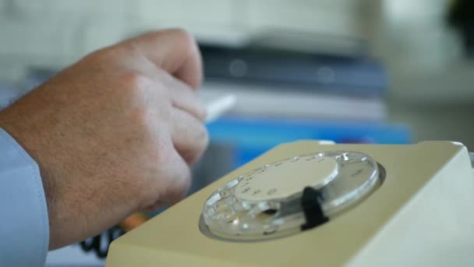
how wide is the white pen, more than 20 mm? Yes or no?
No.
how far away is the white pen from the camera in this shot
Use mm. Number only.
418
